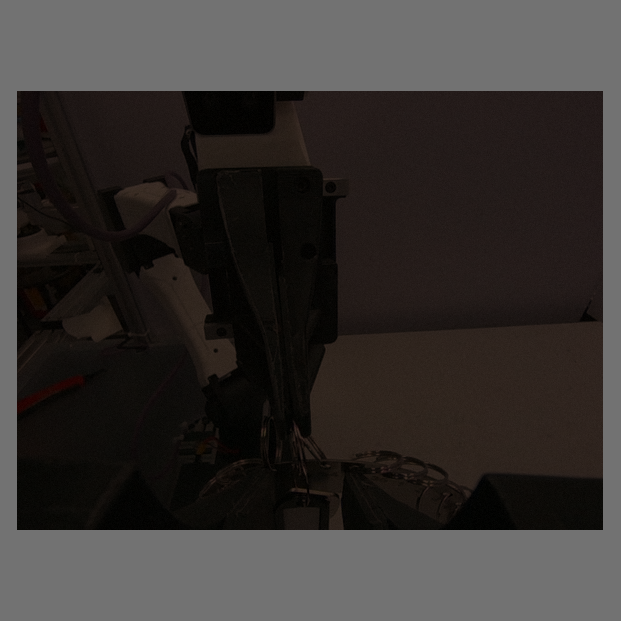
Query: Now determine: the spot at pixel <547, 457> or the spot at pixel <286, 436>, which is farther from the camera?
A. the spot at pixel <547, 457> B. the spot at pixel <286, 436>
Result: A. the spot at pixel <547, 457>
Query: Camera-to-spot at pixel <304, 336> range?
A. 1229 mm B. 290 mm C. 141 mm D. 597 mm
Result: C. 141 mm
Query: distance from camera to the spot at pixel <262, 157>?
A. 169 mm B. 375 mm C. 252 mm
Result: A. 169 mm
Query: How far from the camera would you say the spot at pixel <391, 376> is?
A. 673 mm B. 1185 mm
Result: A. 673 mm
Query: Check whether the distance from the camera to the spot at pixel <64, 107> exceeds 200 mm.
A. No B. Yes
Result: B. Yes
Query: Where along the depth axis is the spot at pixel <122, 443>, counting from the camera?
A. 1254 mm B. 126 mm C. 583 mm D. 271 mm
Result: C. 583 mm
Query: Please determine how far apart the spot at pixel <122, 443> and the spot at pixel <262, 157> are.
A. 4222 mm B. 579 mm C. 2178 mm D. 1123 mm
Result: B. 579 mm
